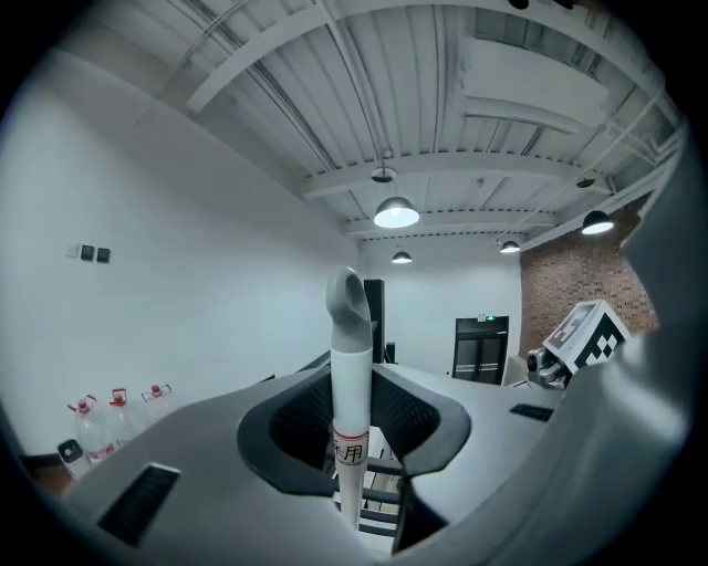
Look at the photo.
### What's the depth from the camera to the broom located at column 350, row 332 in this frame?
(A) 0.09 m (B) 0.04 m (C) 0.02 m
A

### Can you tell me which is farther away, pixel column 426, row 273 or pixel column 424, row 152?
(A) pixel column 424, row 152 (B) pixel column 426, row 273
B

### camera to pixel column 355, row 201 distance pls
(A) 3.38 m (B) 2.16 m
A

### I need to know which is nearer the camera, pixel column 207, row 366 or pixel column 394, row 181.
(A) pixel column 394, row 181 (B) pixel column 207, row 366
B

